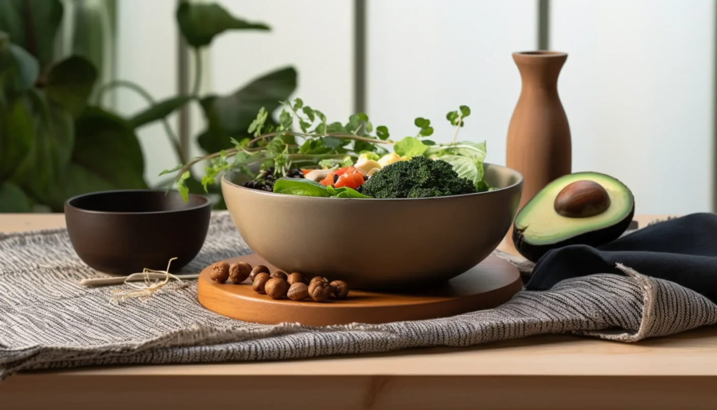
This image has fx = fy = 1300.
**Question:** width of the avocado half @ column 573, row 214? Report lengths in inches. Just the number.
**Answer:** 2.5

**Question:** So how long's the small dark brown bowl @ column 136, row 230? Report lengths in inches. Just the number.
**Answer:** 4.9

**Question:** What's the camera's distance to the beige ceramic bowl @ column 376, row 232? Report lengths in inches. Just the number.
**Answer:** 39.7

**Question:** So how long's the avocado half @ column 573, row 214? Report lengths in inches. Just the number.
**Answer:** 4.5

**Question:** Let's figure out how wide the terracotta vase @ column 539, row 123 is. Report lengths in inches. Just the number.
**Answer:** 2.2

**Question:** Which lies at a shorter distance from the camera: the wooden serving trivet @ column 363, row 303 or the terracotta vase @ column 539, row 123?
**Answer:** wooden serving trivet

